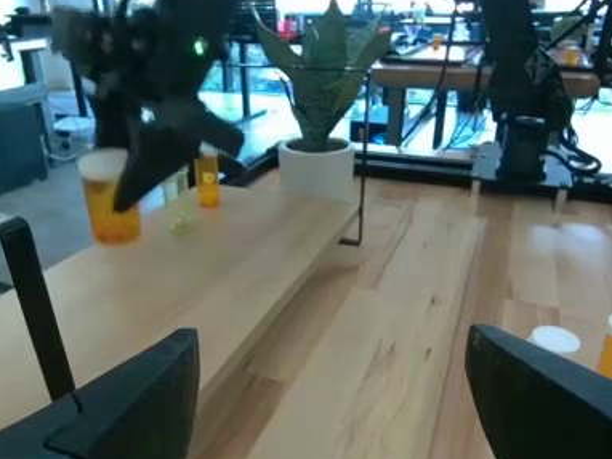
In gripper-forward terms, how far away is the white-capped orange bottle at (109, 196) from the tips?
11.5in
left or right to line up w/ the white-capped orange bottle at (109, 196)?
left
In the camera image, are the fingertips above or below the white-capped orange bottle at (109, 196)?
below
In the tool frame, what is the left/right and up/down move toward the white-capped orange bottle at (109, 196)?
5.7in to the left and 1.3in down
